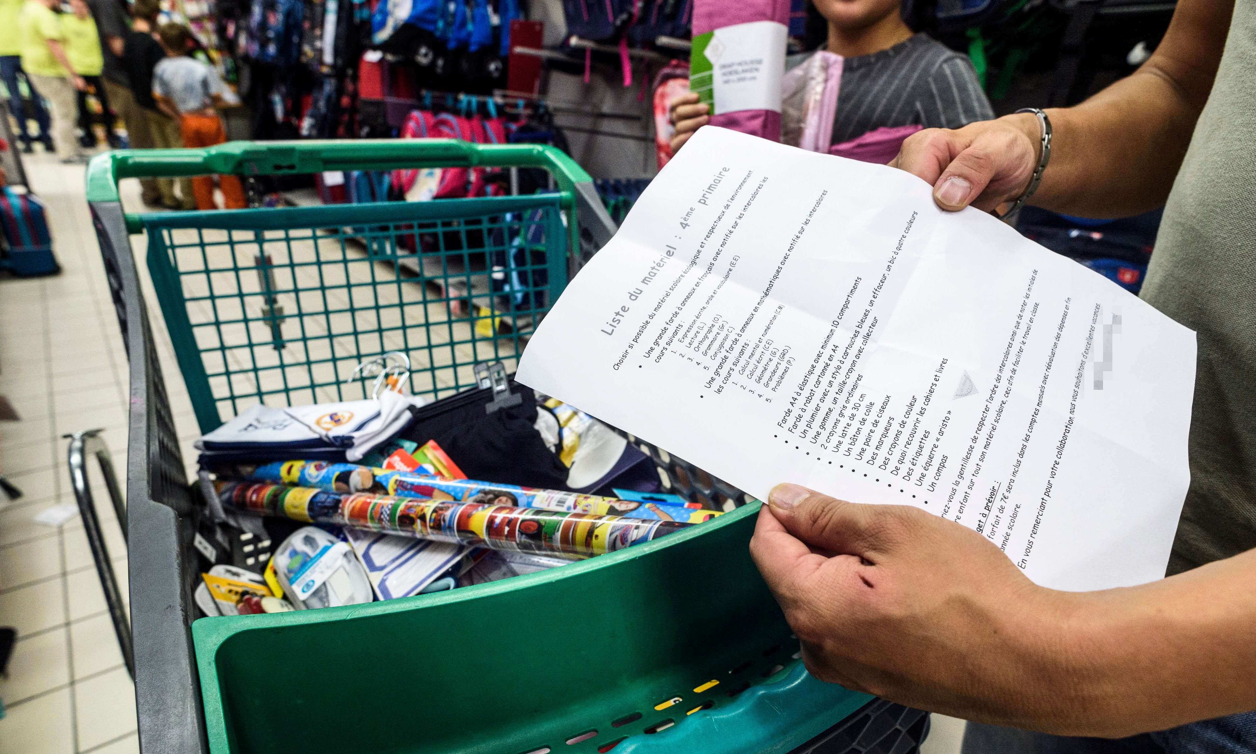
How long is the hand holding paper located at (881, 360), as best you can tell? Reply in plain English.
It's about 279mm long.
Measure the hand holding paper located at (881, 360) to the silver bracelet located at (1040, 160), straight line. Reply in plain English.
It comes to 173mm.
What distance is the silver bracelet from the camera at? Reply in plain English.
It's about 408mm away.
